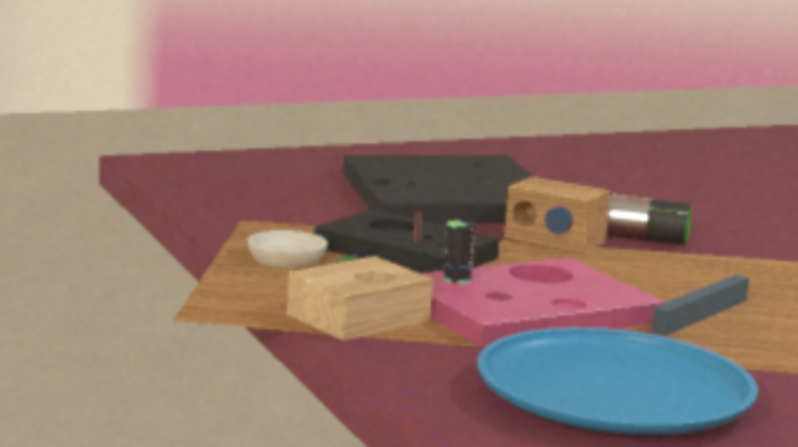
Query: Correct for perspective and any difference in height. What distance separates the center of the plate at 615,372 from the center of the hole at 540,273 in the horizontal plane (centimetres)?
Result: 19.3 cm.
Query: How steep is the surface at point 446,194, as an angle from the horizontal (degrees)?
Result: 1 degree.
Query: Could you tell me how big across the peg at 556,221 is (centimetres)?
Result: 2.1 cm.
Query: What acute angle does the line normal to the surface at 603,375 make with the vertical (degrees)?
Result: 0 degrees.
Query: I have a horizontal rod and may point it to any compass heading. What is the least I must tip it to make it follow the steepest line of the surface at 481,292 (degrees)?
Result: 3 degrees.
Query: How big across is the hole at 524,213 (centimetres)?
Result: 2.1 cm.
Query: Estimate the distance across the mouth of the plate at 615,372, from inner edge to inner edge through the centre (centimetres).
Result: 14.8 cm.
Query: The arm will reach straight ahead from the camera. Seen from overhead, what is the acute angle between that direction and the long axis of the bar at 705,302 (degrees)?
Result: 38 degrees.
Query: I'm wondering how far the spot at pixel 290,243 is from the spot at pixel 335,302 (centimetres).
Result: 19.4 cm.
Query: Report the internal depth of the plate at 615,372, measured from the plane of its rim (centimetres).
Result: 1.2 cm.
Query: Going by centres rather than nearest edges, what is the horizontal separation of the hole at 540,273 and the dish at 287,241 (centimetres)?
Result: 18.6 cm.
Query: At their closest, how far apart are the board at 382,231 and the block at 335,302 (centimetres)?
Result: 6.9 cm.
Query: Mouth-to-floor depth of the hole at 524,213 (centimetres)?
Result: 2.4 cm.
